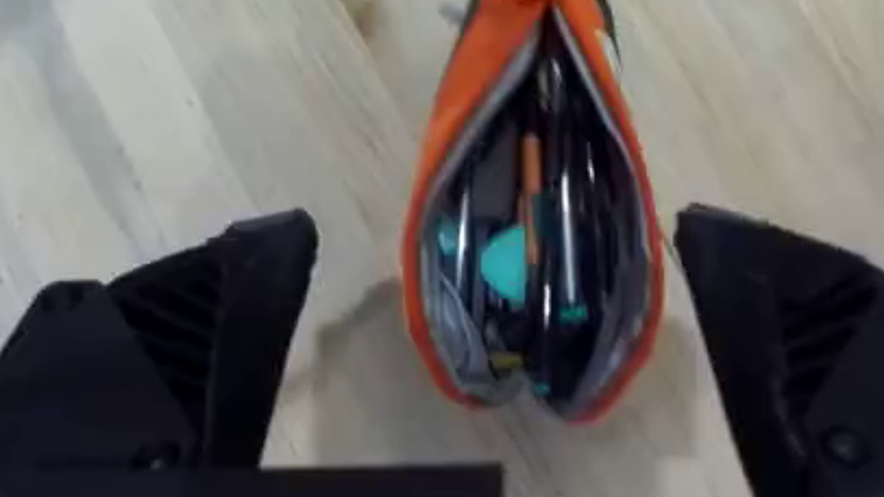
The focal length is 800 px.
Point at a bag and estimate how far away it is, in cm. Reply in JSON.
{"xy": [532, 227], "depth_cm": 38.6}
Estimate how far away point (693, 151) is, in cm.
43.7
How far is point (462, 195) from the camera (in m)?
0.391
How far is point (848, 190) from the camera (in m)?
0.440
